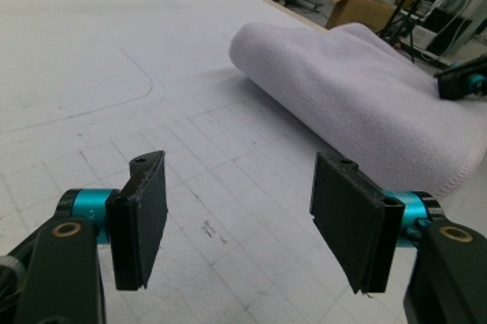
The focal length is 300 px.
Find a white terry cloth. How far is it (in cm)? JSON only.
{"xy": [337, 75], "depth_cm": 22.1}
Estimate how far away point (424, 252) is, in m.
0.066
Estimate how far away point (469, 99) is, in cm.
27.6
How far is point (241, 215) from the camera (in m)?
0.164
